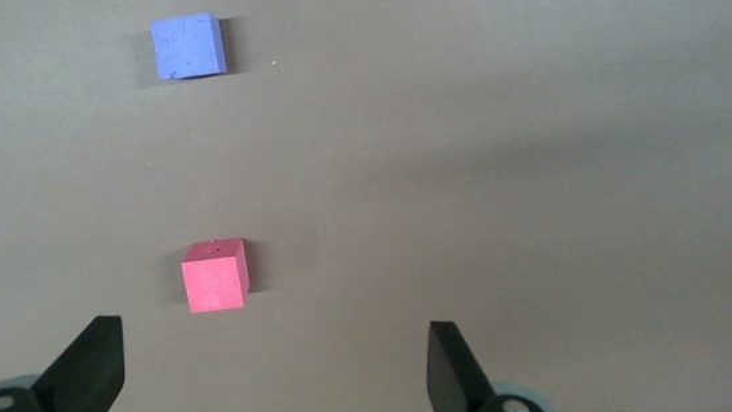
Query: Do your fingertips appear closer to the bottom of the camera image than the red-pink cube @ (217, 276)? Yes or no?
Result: Yes
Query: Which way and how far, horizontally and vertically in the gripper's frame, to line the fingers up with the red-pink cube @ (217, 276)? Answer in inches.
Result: Left 4 inches, down 4 inches
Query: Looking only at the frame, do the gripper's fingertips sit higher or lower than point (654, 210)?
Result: Lower
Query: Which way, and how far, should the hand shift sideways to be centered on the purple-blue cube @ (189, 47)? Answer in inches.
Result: Left 4 inches
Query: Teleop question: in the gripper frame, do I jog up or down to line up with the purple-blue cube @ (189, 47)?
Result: Up
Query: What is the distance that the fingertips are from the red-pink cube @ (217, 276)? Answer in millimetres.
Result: 410 millimetres
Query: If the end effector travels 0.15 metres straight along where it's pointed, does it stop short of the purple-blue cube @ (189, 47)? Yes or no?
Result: Yes
